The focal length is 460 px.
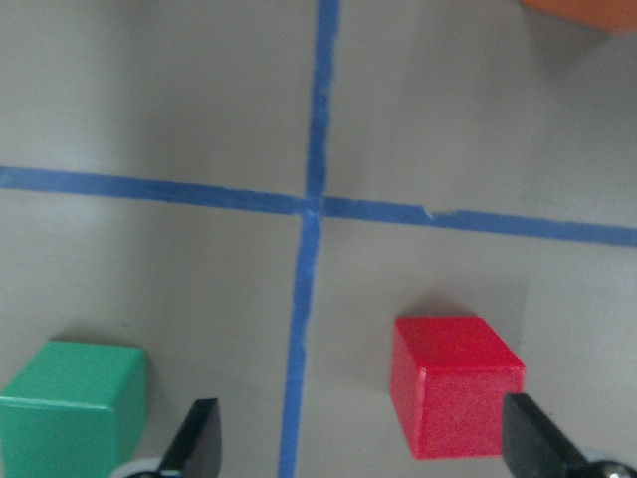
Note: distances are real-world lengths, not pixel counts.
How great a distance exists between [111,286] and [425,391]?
157 millimetres

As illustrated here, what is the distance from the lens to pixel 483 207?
0.230 m

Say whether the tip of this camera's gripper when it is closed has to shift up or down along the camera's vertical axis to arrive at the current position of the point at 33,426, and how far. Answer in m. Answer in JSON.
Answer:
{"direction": "down", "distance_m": 0.019}

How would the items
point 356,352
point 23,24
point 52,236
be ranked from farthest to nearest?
point 356,352 > point 52,236 > point 23,24

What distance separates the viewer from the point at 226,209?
0.220 meters

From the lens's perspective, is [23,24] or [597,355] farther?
[597,355]

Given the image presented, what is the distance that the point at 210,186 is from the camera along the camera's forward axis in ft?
0.709

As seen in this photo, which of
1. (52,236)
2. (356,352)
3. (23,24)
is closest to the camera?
(23,24)

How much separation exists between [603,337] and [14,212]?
31.1 centimetres

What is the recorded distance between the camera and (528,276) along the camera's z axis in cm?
24.4

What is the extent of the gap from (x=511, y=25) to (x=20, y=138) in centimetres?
22.3

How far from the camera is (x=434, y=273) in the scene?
0.239 metres

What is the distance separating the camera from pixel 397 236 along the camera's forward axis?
231 mm

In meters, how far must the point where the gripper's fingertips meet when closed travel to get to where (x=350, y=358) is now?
0.090

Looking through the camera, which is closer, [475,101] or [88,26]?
[88,26]

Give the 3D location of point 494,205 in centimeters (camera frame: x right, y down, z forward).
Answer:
(8.6, -1.8, 23.0)

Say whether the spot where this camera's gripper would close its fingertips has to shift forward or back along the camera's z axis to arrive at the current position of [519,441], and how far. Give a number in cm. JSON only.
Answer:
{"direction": "back", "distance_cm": 2.9}

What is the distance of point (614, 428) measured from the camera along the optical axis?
28.0 centimetres

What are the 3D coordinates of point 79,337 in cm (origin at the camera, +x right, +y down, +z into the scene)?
(-12.3, 4.9, 23.4)

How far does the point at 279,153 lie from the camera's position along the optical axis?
214mm

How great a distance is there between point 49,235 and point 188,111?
8.9cm

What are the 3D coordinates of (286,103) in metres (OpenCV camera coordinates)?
(-0.016, -0.062, 0.207)

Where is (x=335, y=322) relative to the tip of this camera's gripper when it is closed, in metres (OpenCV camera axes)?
(-0.005, -0.015, 0.083)

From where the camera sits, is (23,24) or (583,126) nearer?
(23,24)

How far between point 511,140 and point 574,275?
0.083 meters

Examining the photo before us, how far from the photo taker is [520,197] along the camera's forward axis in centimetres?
23.0

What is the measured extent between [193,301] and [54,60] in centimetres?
12.3
